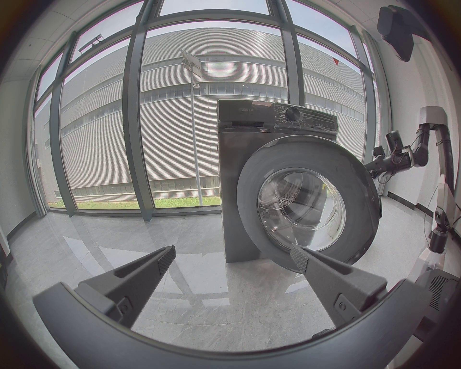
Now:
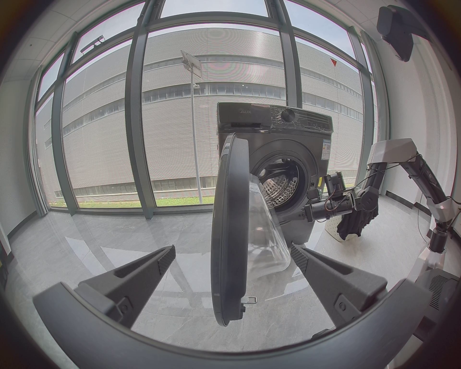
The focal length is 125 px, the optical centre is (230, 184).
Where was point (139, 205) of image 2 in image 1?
[137, 207]
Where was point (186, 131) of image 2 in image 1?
[186, 131]
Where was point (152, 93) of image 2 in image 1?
[152, 93]
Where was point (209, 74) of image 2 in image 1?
[209, 74]
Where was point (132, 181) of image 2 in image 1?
[131, 181]
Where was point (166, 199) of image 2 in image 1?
[166, 200]
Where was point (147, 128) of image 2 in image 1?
[147, 128]
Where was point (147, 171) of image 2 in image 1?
[145, 172]
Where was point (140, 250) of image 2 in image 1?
[139, 251]
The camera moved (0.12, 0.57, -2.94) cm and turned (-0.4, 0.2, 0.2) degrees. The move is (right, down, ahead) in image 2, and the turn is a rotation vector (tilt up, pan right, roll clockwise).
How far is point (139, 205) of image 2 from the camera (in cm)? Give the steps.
In image 1: (137, 207)
Lens distortion: too large to triangulate
Estimated depth ≈ 119.9 cm
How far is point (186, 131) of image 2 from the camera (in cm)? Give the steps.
In image 1: (186, 131)
Lens distortion: too large to triangulate
Estimated depth ≈ 103.5 cm
